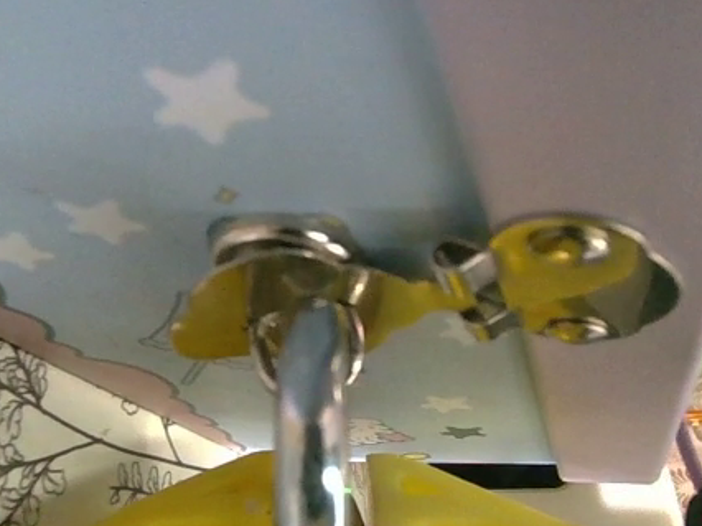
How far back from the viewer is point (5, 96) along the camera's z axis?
0.042 metres

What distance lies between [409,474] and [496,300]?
0.117 feet

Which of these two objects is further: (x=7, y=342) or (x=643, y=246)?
(x=7, y=342)

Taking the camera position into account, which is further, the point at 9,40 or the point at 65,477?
the point at 65,477

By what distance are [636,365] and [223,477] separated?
0.052 meters

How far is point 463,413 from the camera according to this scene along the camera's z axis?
9.5 centimetres

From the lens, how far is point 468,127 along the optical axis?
0.043 meters

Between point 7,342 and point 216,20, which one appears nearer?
point 216,20

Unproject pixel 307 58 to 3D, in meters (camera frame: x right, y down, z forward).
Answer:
(-0.003, -0.013, 0.040)

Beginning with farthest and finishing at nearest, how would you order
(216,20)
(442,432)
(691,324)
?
1. (442,432)
2. (691,324)
3. (216,20)

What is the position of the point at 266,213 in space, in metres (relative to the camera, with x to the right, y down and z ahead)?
(-0.007, -0.004, 0.053)

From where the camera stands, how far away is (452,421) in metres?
0.099

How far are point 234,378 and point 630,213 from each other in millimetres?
56

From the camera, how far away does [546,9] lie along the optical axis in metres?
0.035

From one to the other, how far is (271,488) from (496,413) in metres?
0.035

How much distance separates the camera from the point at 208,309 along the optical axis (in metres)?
0.062

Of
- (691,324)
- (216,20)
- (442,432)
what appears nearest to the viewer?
(216,20)

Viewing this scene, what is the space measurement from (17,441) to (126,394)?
0.019 m

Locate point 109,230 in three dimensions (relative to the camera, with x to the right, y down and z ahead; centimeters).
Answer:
(-2.1, -0.3, 5.6)

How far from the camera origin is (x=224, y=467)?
8.5 cm

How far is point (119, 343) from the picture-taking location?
0.251 feet

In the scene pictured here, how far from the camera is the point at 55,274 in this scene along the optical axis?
0.203 ft
